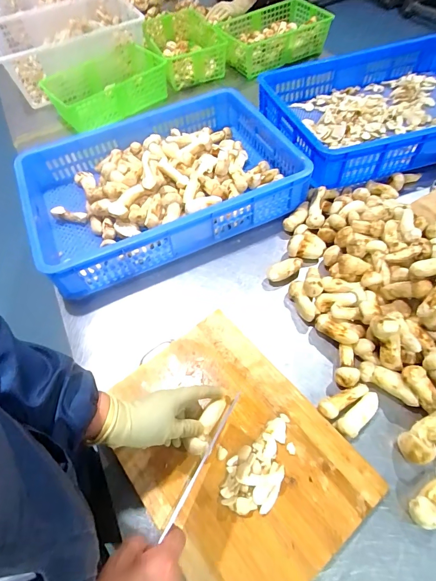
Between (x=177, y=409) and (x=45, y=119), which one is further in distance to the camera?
(x=45, y=119)

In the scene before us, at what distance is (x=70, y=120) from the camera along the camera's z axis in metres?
1.015

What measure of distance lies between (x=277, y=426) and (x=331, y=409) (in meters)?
0.089

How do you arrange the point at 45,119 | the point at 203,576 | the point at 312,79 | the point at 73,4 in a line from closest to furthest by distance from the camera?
the point at 203,576 → the point at 312,79 → the point at 45,119 → the point at 73,4

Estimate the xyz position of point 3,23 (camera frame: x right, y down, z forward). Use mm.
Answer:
(-783, -979, 1226)

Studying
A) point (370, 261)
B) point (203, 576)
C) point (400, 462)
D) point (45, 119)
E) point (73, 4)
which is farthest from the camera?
point (73, 4)

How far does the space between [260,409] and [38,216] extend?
638 mm

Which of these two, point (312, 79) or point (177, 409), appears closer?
point (177, 409)

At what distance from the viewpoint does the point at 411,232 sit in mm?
652

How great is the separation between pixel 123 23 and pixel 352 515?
60.70 inches

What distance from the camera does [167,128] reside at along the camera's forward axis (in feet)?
3.038

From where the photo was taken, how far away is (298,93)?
104.3cm

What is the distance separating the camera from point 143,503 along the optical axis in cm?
47.2

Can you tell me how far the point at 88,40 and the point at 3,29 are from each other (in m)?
0.408

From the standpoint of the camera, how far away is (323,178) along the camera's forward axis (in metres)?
0.786

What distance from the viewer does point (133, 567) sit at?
0.974 ft

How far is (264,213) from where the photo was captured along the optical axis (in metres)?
0.765

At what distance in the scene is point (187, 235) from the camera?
724mm

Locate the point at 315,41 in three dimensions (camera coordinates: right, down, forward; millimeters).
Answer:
(359, -919, 1236)

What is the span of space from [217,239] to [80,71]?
804 millimetres

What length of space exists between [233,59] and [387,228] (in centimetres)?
89.7

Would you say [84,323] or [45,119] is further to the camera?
[45,119]

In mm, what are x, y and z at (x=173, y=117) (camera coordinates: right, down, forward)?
(-121, -472, 916)
